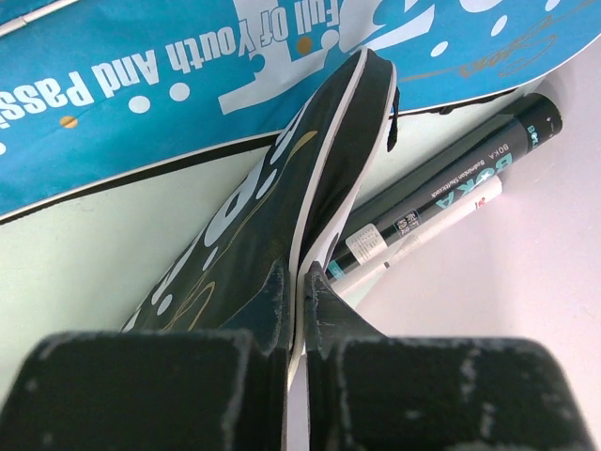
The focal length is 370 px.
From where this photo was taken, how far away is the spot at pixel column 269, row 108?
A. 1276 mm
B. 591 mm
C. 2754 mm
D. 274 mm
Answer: D
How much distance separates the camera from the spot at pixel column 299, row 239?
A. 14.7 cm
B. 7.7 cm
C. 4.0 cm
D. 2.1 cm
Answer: A
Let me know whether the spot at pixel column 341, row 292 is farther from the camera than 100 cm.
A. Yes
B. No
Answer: B
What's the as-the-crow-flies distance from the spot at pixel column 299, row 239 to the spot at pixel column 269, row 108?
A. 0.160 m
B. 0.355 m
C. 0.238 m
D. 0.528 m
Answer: A
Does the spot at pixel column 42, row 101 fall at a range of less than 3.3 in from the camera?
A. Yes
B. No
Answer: B
